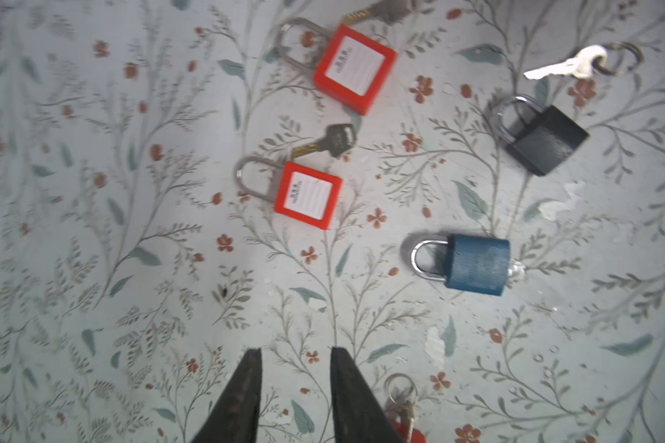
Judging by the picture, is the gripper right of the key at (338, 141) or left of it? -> Left
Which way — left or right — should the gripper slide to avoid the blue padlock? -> Left
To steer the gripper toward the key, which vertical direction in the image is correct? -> Up
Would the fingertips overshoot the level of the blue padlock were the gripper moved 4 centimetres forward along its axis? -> Nope
